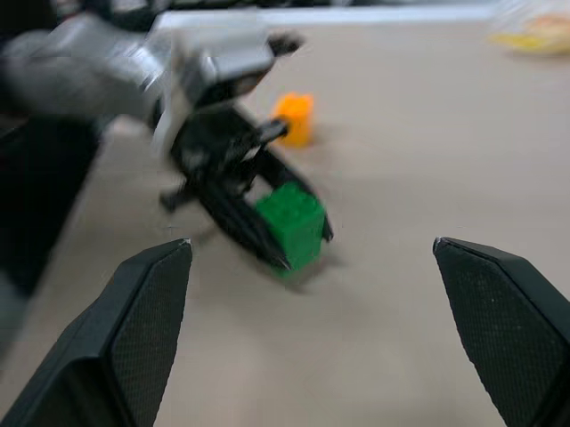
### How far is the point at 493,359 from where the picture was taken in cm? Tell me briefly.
Close to 8 centimetres.

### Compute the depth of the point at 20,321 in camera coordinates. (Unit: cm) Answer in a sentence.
It's 21 centimetres away.

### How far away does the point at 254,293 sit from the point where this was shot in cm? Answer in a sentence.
Its depth is about 21 centimetres.

